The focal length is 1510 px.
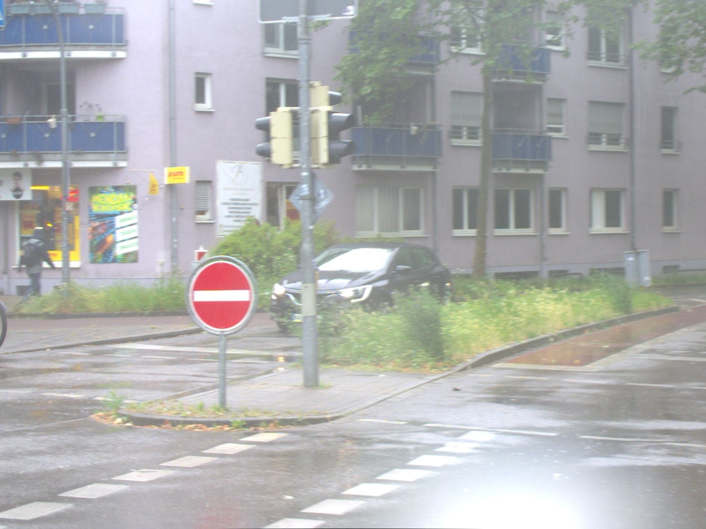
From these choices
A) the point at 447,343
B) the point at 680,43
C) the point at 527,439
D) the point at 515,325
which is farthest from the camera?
the point at 680,43

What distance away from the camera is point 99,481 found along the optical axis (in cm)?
1275

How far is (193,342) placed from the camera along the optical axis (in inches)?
510

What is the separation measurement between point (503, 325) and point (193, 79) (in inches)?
785

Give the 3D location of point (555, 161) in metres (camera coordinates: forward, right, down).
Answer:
(46.69, 6.25, -3.15)

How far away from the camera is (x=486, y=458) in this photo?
1274 cm

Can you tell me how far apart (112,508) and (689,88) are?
4239 cm

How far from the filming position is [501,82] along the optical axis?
128 feet

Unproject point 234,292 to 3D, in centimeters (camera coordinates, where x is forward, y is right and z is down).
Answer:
(1298, -102, 24)

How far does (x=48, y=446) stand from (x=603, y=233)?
3805 centimetres

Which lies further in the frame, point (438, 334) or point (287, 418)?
point (438, 334)

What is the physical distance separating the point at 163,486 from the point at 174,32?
1044 inches

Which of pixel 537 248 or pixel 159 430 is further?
pixel 537 248

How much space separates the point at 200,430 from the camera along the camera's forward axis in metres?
12.6

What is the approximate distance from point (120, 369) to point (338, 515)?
2.23 m

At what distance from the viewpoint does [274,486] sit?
12.8 m

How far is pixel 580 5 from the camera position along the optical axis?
40.9 meters

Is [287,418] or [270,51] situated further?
[270,51]

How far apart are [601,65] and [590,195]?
166 inches

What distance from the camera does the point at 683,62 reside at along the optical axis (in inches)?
1881

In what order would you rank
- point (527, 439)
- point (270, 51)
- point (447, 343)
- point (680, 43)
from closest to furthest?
point (527, 439), point (447, 343), point (270, 51), point (680, 43)

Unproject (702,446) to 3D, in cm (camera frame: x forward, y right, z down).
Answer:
(1154, 266, 138)

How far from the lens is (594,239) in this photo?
48788 mm
